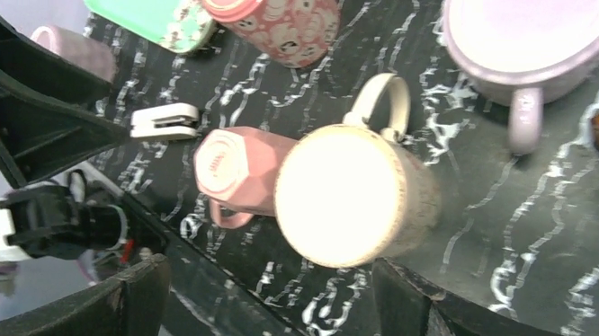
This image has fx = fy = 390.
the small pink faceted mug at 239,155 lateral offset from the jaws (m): left by 0.031
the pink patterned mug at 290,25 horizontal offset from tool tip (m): right by 0.012
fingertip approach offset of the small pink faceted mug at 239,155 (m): 0.164
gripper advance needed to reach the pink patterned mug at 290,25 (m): 0.274
